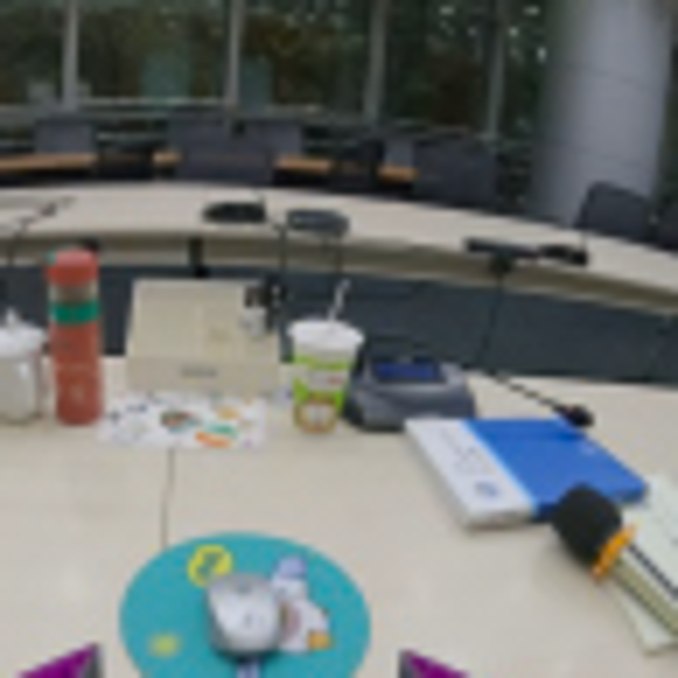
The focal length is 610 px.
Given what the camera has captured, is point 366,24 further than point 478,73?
No

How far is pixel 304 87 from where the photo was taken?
515.7cm

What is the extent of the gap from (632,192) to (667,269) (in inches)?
44.97

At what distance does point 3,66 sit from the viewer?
167.26 inches

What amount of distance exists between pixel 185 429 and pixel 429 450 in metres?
0.316

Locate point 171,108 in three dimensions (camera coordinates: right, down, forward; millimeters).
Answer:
(-1357, -2025, 4866)

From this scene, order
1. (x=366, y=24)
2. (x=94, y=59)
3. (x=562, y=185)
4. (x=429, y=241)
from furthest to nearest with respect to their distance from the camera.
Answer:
(x=366, y=24)
(x=94, y=59)
(x=562, y=185)
(x=429, y=241)

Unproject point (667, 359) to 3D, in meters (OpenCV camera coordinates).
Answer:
(2.194, 0.057, 3.641)

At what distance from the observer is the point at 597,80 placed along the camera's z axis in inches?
146.21

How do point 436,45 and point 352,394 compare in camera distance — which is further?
point 436,45

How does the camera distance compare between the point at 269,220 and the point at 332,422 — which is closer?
the point at 332,422

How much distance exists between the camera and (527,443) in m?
0.805

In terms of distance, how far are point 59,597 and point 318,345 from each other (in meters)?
0.418

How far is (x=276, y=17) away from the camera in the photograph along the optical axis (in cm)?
484.1

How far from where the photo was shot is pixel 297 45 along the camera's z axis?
16.362 ft

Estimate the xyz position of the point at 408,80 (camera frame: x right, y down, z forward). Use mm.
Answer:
(711, -2438, 5364)

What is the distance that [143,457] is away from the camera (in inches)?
27.39

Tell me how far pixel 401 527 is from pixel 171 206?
1786mm

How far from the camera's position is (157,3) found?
4.464m

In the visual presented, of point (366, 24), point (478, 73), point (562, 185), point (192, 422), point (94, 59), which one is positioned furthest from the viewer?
point (478, 73)

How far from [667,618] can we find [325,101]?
5350 mm

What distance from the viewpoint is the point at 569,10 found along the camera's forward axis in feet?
12.500

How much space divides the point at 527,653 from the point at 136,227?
164.1cm
